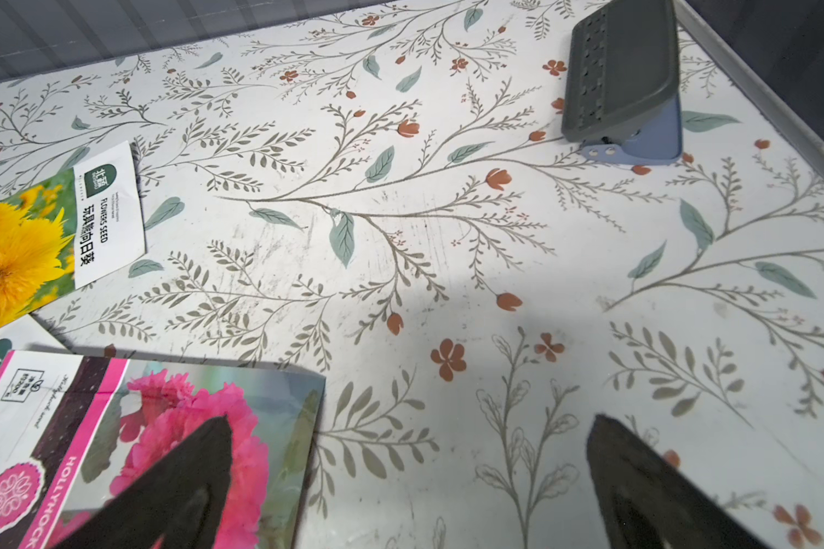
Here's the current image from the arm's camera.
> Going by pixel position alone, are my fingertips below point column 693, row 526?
No.
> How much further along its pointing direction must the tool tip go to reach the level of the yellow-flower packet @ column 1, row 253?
Approx. 14.3 cm.
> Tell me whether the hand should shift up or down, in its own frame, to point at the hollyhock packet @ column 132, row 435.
Down.
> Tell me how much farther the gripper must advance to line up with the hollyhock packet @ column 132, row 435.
Approx. 4.8 cm.
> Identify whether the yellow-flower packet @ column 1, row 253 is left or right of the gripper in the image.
Left.
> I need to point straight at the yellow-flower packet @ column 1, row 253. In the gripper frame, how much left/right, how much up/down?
Left by 27.2 cm / down by 3.3 cm.
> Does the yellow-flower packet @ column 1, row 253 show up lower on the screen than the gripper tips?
No.
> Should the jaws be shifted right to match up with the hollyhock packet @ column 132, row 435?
No.
